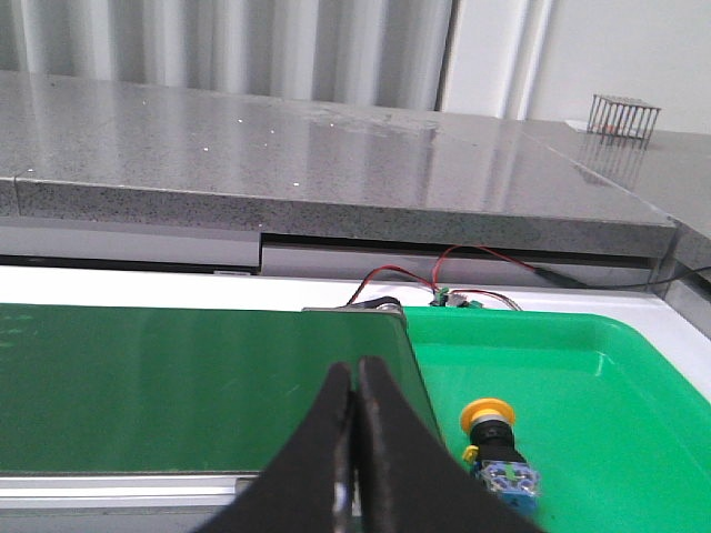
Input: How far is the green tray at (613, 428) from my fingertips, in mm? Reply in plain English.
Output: Distance from the claw tips to the green tray at (613, 428) is estimated at 355 millimetres.
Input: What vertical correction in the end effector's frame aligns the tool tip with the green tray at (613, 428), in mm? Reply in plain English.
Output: In the gripper frame, the vertical correction needed to align with the green tray at (613, 428) is 190 millimetres down.
